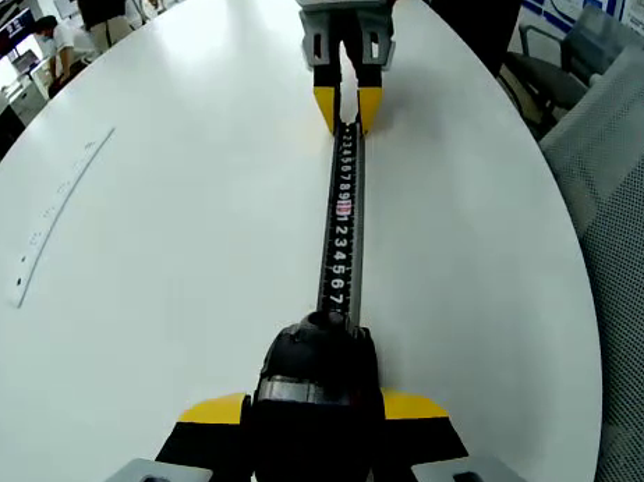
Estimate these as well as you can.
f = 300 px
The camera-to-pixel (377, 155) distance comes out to 10 inches.
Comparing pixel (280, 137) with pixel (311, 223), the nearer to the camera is pixel (311, 223).
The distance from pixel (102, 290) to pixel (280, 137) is 9 inches.
